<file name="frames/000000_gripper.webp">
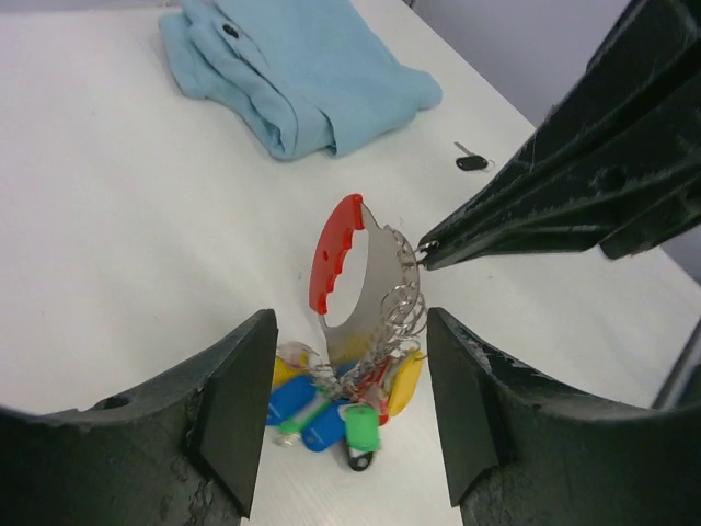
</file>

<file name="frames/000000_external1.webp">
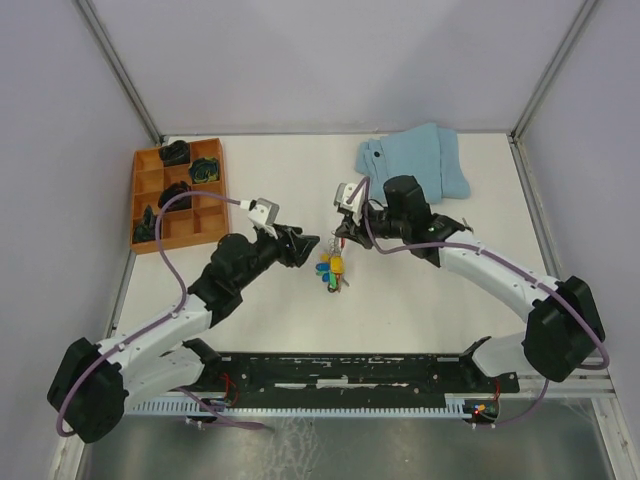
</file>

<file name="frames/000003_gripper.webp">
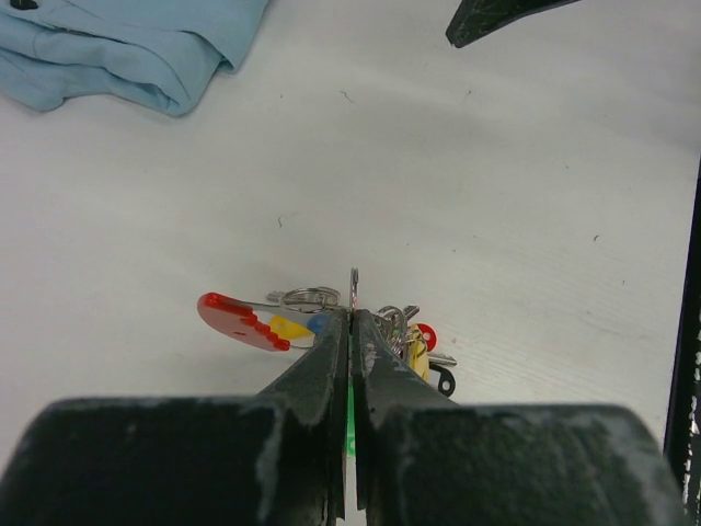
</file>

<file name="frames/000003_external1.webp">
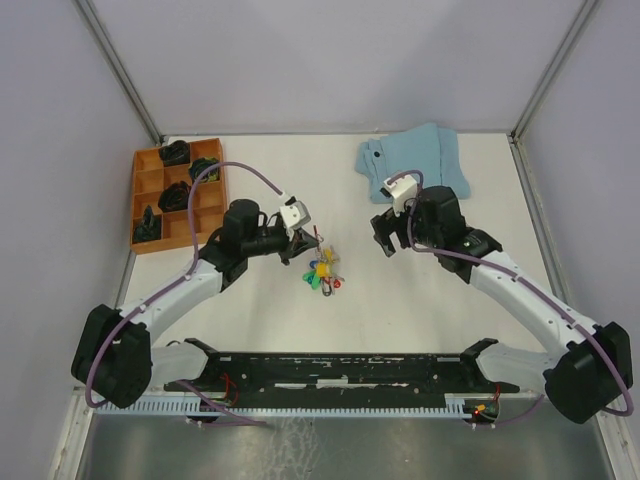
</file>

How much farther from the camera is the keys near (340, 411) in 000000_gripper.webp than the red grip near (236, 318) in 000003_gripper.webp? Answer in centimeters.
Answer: 9.9
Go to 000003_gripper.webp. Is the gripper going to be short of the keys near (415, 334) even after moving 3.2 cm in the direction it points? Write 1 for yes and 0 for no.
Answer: 1
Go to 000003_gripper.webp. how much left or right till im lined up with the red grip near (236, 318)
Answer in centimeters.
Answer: 5.2 to the left
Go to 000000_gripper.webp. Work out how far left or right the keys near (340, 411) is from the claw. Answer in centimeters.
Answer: 0.9 to the left
